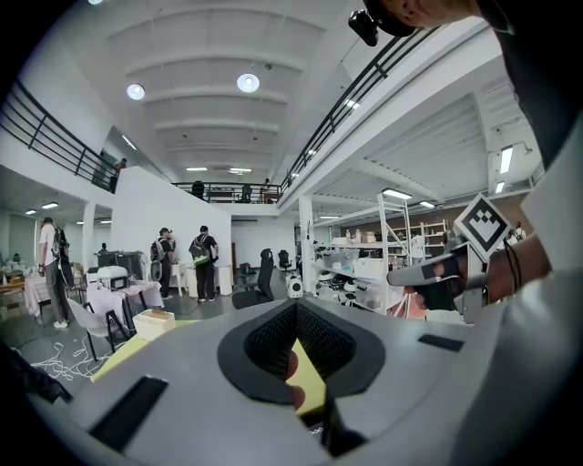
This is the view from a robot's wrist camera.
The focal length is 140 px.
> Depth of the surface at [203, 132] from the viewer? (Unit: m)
It's 4.64 metres away.
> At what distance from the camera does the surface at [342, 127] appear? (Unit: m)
The camera is 1.57 metres from the surface at [342, 127].
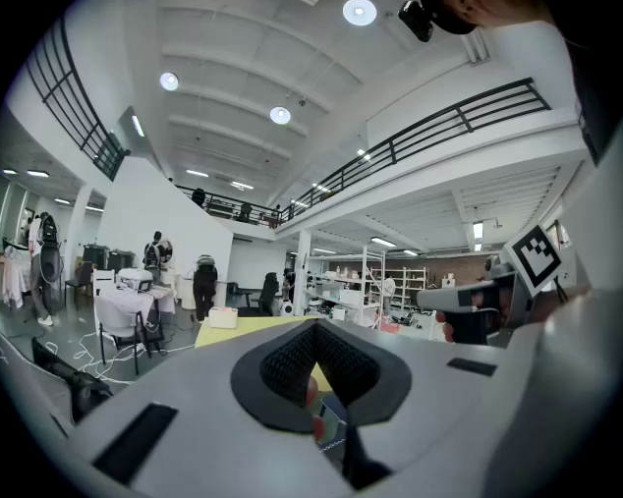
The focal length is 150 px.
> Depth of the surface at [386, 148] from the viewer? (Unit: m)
It's 2.21 metres away.
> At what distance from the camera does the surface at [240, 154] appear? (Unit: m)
The camera is 5.80 metres from the surface at [240, 154].
